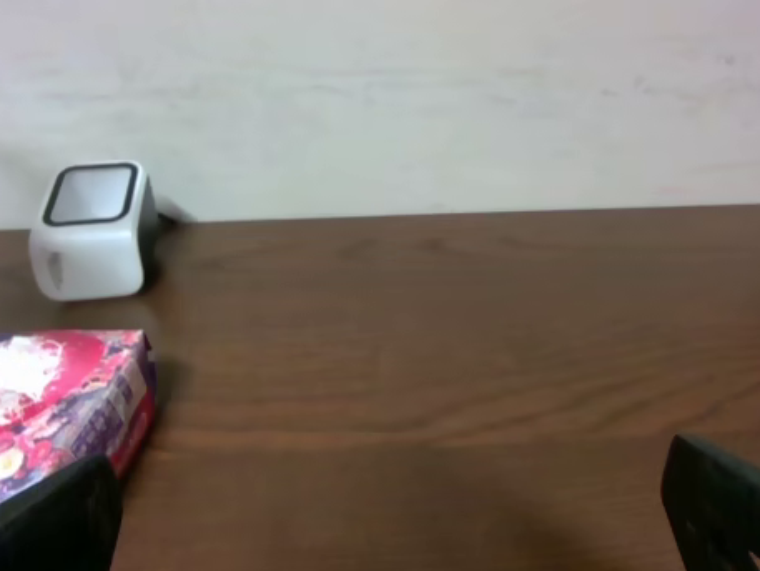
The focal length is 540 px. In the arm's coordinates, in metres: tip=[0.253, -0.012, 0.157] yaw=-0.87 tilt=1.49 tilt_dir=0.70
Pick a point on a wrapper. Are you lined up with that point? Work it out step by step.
Wrapper: pixel (24, 402)
Where the gripper would land if lowered straight down: below the image
Error right in the image: about -0.184 m
Error up in the image: about 0.145 m
Image right, in the arm's axes = (cos(yaw), sin(yaw)) = (cos(-0.87), sin(-0.87)) = (0.645, -0.764)
Image up, in the arm's axes = (-sin(yaw), cos(yaw)) = (0.764, 0.645)
Move = error right * image right + error up * image up = -0.184 * (0.645, -0.764) + 0.145 * (0.764, 0.645) = (-0.008, 0.234) m
Target = tip + move = (0.253, -0.012) + (-0.008, 0.234) = (0.245, 0.222) m
Distance to move = sqrt((-0.008)^2 + 0.234^2) = 0.234 m
Lined up (within 0.02 m)? 0.234 >= 0.02, so no
